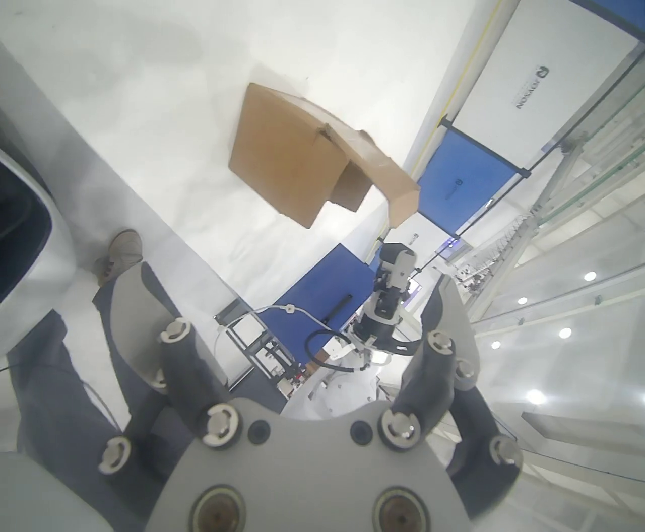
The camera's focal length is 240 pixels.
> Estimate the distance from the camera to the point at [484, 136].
2.69 m.
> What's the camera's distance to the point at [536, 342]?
4.68 m.
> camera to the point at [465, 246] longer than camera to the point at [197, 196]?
Yes.
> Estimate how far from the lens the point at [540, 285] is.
4.86 m.
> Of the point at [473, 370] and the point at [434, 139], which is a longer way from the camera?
The point at [434, 139].
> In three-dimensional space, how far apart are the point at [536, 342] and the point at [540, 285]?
1.19 m.
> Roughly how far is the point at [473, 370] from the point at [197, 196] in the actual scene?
0.26 m.
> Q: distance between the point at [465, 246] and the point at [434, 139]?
3.22 m.
